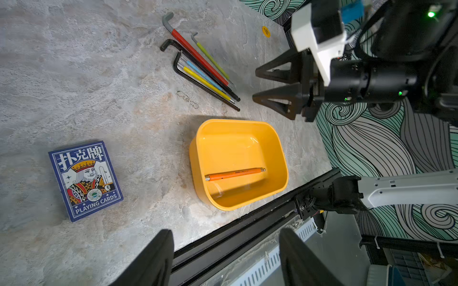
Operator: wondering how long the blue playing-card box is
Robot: 89 mm
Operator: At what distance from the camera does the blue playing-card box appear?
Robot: 218 mm
